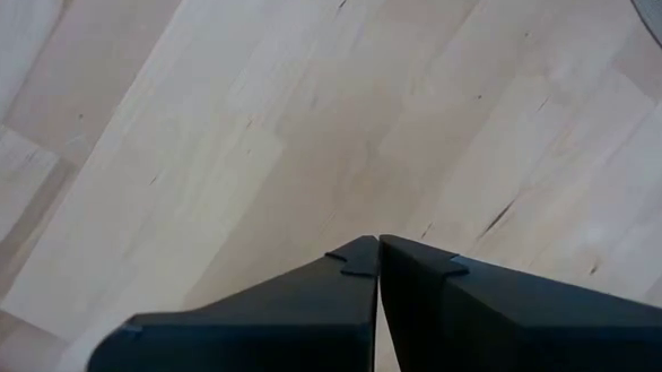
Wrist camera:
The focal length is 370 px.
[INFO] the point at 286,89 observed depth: 22.2 centimetres.
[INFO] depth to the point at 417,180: 24.1 centimetres.
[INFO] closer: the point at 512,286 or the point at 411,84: The point at 512,286.
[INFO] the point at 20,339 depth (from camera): 22.6 centimetres.
